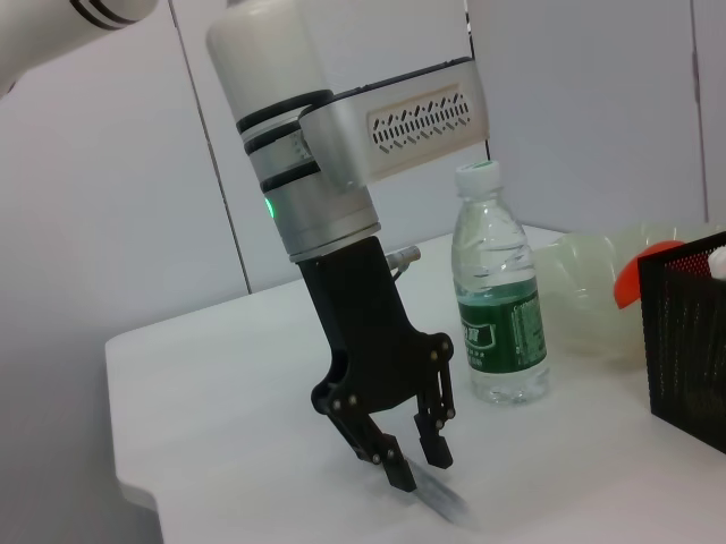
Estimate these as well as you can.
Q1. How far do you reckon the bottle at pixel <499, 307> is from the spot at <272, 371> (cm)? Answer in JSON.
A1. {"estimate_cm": 27.4}

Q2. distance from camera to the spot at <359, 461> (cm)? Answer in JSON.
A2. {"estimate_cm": 49.0}

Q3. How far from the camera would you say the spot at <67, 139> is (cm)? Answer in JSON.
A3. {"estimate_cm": 83.9}

